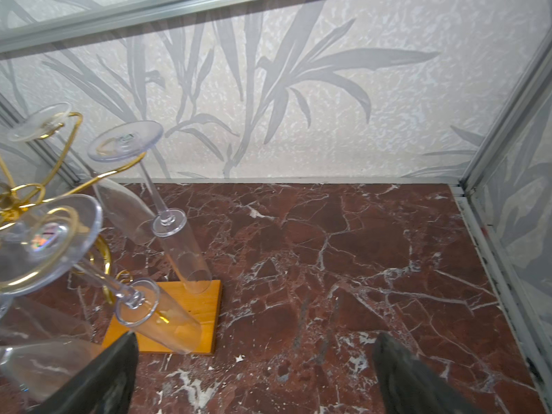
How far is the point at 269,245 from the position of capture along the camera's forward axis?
0.516 metres

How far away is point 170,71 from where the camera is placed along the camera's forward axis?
49.6 centimetres

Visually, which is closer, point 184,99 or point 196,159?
point 184,99

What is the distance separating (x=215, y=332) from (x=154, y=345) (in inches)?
4.29

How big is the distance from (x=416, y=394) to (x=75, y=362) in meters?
0.290

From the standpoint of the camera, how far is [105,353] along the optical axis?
0.073m

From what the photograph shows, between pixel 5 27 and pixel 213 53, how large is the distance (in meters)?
0.466

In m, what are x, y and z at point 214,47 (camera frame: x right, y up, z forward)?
(-0.126, 0.297, 0.455)

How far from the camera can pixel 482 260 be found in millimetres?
455

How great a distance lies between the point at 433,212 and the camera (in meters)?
0.527

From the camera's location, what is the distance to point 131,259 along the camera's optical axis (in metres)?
0.528

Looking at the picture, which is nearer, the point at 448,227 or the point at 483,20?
the point at 483,20

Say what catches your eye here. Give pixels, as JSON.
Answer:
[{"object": "glass", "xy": [162, 322]}]

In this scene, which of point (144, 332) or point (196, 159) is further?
point (196, 159)

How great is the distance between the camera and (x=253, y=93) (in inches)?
20.22

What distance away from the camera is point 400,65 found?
451 mm

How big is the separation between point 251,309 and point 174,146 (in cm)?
47.4

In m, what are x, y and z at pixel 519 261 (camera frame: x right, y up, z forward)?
(0.444, -0.094, 0.479)
